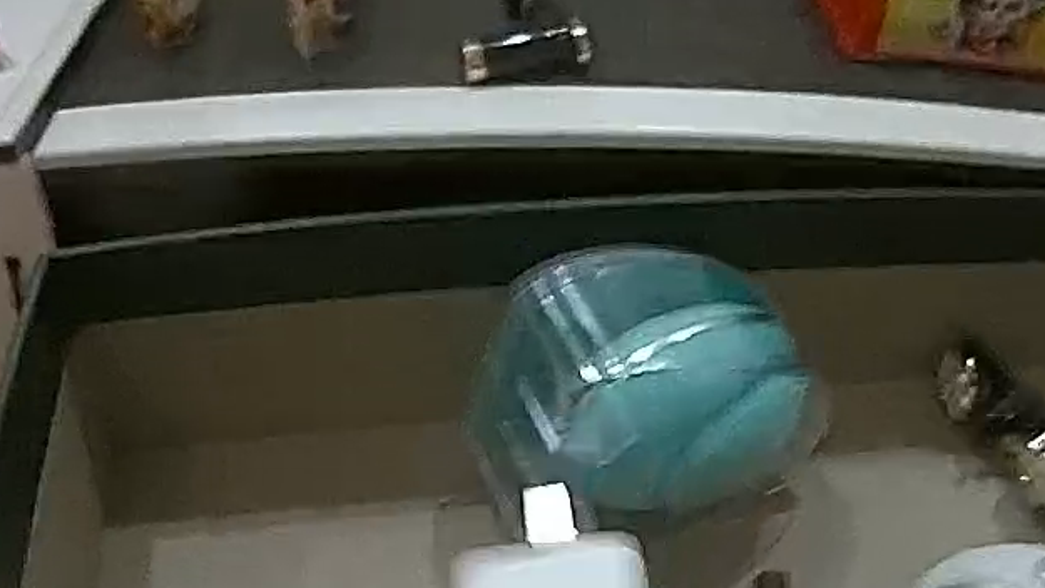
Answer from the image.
Question: Determine if the teal case @ column 652, row 390 sits right or left of the dark-rimmed box @ column 0, row 490 in the picture.
Answer: Right

Question: For grasp planning: is the width of the teal case @ column 652, row 390 less than 6 inches? True or false?
Answer: True

Question: In the image, to move the dark-rimmed box @ column 0, row 490 to the teal case @ column 652, row 390, is the direction down or up?
Answer: Up

